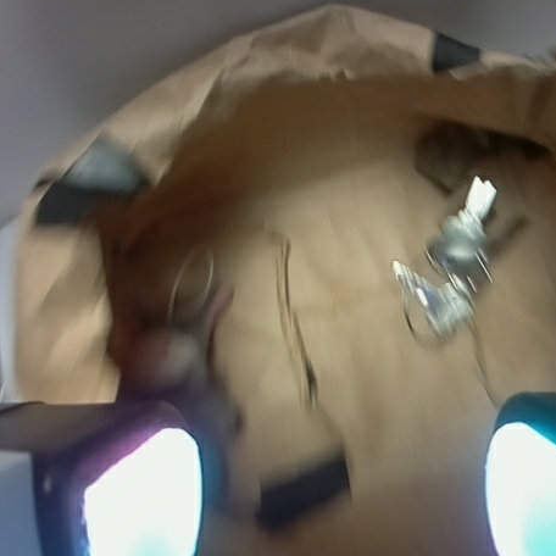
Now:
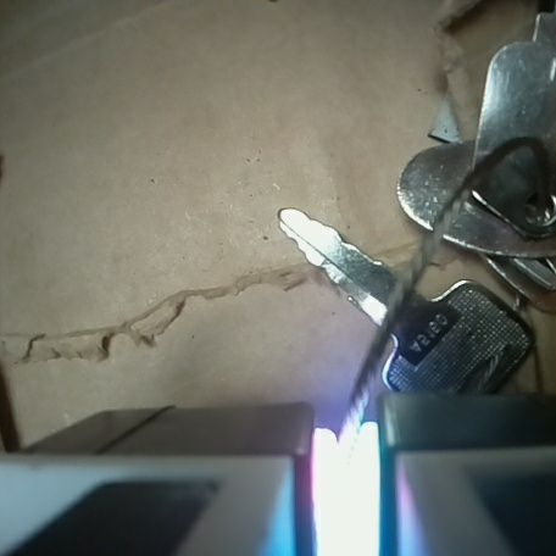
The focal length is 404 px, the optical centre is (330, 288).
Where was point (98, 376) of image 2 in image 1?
[331, 320]
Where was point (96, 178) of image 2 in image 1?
[328, 254]
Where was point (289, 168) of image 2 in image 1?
[394, 254]
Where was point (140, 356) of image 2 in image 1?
[346, 313]
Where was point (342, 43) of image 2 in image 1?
[410, 214]
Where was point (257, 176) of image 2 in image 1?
[384, 256]
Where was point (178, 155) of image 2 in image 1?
[357, 248]
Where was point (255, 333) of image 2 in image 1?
[384, 306]
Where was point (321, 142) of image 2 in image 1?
[404, 246]
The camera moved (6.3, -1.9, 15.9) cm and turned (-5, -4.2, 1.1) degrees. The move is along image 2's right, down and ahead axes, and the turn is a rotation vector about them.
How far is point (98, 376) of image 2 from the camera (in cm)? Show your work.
Same point in image 1: (331, 320)
Lens distortion: too large to triangulate
Estimated depth ≈ 7.6 cm
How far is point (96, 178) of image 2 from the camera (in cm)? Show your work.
Same point in image 1: (328, 254)
Lens distortion: too large to triangulate
Estimated depth ≈ 7.8 cm
